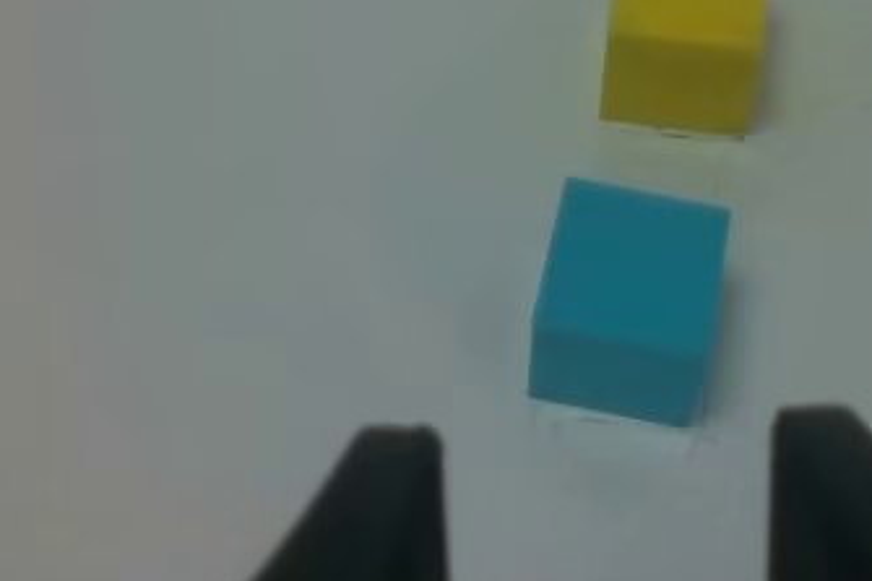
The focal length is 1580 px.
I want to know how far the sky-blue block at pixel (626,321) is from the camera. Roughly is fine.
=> 36 centimeters.
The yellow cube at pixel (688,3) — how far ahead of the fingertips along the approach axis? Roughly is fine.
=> 29 centimeters.
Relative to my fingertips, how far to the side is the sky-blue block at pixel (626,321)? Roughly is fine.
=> Right: 2 centimeters.
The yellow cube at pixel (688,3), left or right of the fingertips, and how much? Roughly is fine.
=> Right: 5 centimeters.
